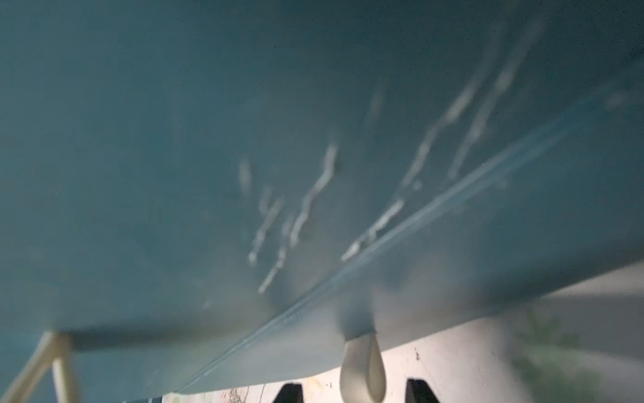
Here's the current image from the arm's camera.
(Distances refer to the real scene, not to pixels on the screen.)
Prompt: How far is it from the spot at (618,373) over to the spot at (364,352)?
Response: 6.8 centimeters

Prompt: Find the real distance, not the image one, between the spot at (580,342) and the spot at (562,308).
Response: 0.9 centimeters

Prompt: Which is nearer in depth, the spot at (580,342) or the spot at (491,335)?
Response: The spot at (580,342)

